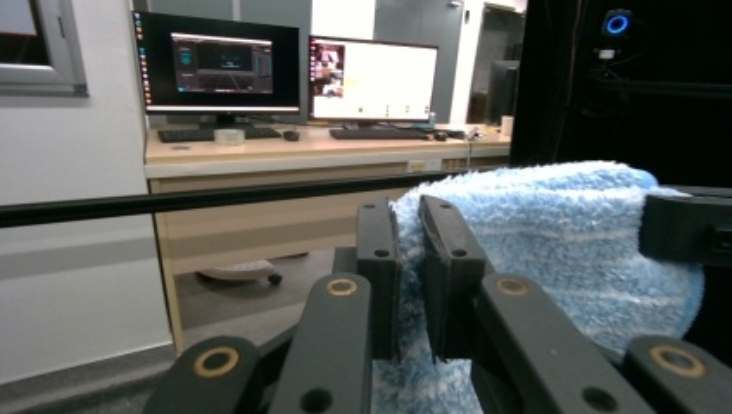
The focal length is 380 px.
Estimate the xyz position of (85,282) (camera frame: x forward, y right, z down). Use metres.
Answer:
(1.125, -0.851, 0.226)

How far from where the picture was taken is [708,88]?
3.520 ft

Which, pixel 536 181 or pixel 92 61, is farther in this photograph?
pixel 92 61

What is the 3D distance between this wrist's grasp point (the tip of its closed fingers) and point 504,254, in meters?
0.039

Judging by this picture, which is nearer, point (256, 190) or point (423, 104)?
point (256, 190)

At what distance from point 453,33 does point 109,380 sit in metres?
4.827

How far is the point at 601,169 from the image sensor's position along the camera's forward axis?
14.9cm

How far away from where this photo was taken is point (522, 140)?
4.670ft

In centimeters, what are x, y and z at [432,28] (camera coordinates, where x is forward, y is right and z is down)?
(451.8, 79.8, -216.8)

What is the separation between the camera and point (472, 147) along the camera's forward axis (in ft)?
5.475

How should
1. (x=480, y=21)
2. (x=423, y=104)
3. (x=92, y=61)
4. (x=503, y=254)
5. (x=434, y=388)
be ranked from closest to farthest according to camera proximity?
(x=434, y=388), (x=503, y=254), (x=92, y=61), (x=423, y=104), (x=480, y=21)

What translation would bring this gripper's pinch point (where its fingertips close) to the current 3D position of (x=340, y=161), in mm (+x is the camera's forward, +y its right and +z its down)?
(1271, -104, -178)

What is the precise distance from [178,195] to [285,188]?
0.850ft

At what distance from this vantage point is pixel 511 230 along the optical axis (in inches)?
4.98

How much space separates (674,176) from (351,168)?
1.080 m

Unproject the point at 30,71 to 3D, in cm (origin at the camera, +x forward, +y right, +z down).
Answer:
(90.1, -81.4, -32.9)

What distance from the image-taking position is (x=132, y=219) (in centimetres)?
113.4

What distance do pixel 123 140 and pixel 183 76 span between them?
19.65 inches

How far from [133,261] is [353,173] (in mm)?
788

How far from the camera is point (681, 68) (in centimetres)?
116.2

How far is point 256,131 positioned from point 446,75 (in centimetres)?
388.6

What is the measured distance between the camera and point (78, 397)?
1.164 metres

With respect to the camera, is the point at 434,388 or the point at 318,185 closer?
the point at 434,388

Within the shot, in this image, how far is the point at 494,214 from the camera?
0.124 m

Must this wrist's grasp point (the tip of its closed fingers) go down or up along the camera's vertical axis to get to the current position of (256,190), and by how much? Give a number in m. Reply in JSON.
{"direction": "up", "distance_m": 0.051}

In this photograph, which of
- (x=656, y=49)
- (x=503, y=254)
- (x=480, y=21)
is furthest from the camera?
(x=480, y=21)

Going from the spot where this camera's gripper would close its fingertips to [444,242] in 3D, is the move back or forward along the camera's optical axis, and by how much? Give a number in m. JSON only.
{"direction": "back", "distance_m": 0.031}
